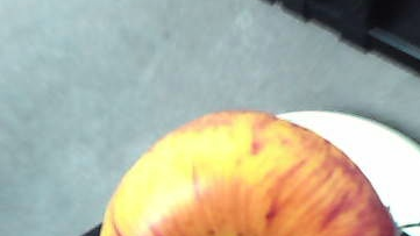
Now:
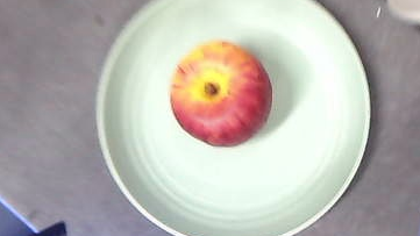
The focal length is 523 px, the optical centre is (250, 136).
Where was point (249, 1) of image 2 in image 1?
hidden
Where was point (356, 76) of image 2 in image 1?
out of view
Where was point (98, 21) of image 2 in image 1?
hidden
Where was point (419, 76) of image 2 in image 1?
out of view
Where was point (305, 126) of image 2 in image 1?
out of view
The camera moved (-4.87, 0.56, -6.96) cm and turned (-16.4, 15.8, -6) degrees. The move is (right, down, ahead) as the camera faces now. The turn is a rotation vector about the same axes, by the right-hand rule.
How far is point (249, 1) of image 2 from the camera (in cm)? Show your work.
In image 1: hidden, so can't triangulate
Estimated depth ≈ 40.2 cm
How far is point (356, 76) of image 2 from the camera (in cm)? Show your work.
In image 1: out of view, so can't triangulate
Estimated depth ≈ 39.1 cm
